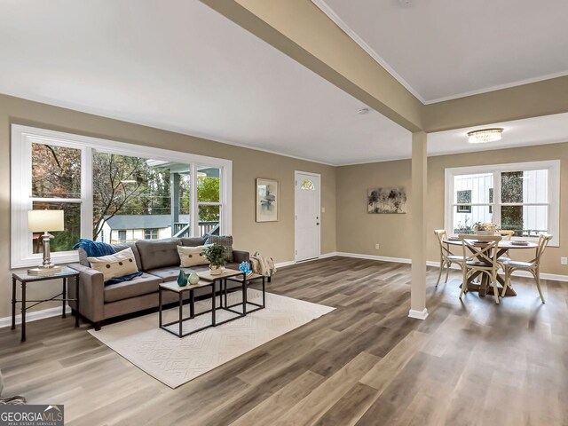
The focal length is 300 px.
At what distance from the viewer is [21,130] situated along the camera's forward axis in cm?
345

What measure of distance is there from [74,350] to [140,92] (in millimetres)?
2672

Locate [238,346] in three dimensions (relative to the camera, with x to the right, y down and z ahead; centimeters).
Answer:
(-43, 126, 288)

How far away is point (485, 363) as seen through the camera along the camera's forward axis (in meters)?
2.58

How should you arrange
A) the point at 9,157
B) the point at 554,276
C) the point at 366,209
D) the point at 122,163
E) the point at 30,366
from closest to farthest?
the point at 30,366 < the point at 9,157 < the point at 122,163 < the point at 554,276 < the point at 366,209

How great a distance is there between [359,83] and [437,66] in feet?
3.08

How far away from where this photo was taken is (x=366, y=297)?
4469 millimetres

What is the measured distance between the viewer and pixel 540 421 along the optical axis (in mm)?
1877

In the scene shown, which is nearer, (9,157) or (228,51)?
(228,51)

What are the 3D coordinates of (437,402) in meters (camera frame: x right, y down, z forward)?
(1.04, 1.28, 2.06)

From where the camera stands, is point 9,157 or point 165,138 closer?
point 9,157

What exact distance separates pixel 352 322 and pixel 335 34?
9.48ft

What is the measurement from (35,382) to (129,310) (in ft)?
4.01

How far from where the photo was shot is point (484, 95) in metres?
3.19

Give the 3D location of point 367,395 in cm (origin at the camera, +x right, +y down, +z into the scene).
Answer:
(59, 128, 214)

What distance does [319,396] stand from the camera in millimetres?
2125

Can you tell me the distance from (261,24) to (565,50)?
2.54 meters

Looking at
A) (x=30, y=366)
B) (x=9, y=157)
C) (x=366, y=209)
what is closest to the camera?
(x=30, y=366)

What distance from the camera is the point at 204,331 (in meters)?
3.20

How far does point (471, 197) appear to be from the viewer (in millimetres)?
6547

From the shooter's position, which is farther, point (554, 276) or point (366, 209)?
point (366, 209)

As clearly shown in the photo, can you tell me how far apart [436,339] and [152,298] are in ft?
10.5

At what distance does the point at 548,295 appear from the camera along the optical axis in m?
4.63
